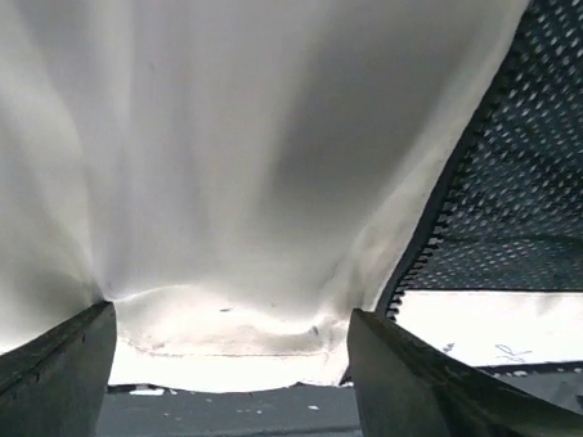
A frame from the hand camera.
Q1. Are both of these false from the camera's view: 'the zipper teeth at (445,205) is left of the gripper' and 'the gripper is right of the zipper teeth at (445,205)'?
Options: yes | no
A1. yes

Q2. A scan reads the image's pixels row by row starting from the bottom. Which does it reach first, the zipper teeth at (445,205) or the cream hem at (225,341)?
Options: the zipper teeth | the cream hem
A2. the cream hem

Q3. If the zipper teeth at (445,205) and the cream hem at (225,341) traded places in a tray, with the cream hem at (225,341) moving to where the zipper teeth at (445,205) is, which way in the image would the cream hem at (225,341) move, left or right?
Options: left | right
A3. right

